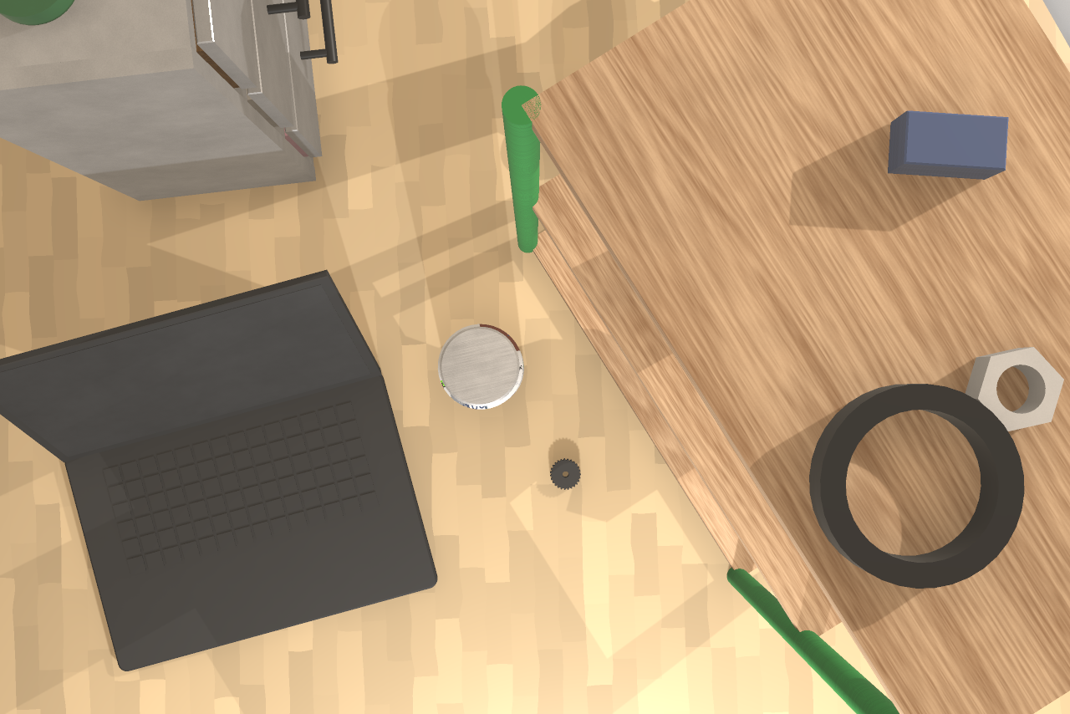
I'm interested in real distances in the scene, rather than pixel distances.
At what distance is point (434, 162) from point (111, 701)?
0.649 m

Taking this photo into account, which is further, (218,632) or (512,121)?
(218,632)

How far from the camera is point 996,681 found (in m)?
0.623

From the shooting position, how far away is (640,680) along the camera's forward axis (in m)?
1.247

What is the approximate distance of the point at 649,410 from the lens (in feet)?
4.051

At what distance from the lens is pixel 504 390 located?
1117 mm

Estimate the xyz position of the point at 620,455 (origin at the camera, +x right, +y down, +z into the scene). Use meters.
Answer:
(0.089, 0.102, 1.252)

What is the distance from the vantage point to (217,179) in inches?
46.83

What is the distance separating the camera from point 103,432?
1203mm

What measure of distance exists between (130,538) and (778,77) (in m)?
0.879

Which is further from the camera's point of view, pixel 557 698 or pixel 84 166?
pixel 557 698

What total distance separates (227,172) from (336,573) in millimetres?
416

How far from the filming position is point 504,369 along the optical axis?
44.01 inches

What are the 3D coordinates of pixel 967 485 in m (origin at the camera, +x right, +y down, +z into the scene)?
(0.224, 0.066, 0.625)

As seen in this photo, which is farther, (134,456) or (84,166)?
(134,456)

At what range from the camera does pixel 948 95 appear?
0.629 m

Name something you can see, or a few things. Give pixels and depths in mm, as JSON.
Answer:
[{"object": "nut", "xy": [1037, 380], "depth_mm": 613}, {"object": "gear", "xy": [569, 478], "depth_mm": 1238}]

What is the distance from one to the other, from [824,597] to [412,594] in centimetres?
47.8
